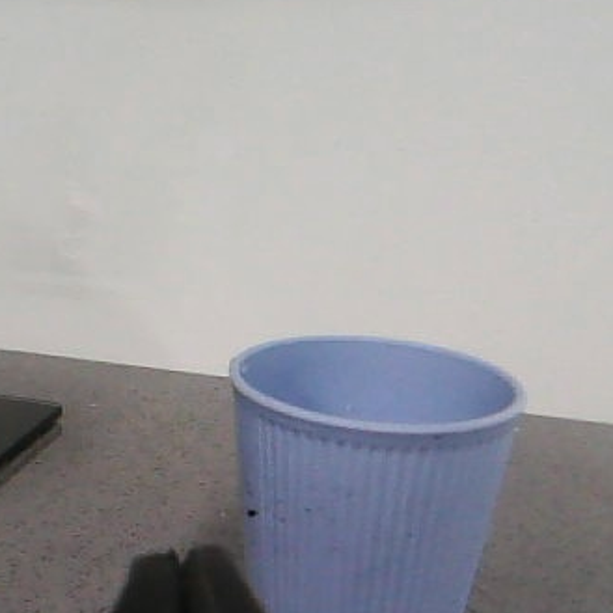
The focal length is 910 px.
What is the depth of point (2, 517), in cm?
40.8
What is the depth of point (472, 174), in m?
0.531
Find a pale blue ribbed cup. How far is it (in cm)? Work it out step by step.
Location: (373, 436)
Endpoints: (244, 500), (478, 564)
Size in the image = √((478 − 244)² + (564 − 500)²) = 243 px
True size ≈ 6.7 cm
Depth = focal length × true size / size in the image = 910 × 6.7 / 243 = 25.1 cm
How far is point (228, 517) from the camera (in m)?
0.416
